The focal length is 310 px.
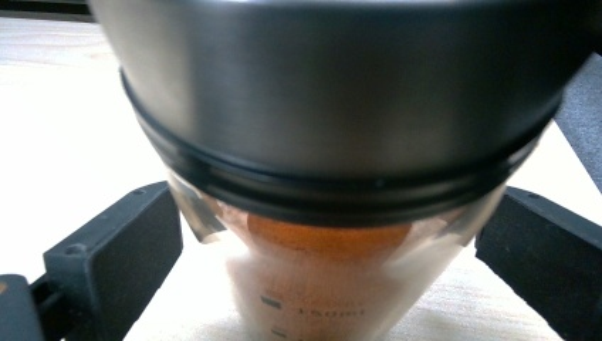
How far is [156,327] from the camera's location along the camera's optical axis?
0.443 ft

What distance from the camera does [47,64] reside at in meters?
0.263

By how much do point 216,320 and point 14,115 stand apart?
0.213 meters

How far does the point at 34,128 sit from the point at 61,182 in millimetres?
62

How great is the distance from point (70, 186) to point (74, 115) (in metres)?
0.069

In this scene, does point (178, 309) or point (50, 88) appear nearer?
point (178, 309)

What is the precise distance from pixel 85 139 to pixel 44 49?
146 millimetres

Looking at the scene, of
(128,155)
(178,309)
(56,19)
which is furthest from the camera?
(56,19)

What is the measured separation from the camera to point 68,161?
0.193 m

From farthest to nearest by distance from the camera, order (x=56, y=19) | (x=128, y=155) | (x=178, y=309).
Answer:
1. (x=56, y=19)
2. (x=128, y=155)
3. (x=178, y=309)

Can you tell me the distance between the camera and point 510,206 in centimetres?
8.1

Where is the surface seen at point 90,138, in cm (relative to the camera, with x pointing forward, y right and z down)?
(20.6, -14.1, -2.1)

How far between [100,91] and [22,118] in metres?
0.053

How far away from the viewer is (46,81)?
0.808ft

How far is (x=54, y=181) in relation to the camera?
18.2cm

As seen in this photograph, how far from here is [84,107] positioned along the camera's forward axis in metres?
0.227

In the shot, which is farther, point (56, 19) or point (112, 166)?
point (56, 19)

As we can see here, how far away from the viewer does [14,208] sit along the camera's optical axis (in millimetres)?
169

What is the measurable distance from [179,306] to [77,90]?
199mm

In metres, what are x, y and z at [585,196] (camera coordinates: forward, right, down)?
(0.184, 0.171, 0.016)

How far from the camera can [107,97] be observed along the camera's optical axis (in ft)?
0.769

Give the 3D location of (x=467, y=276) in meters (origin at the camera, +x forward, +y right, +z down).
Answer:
(0.152, 0.083, 0.052)

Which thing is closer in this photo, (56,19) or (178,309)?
(178,309)
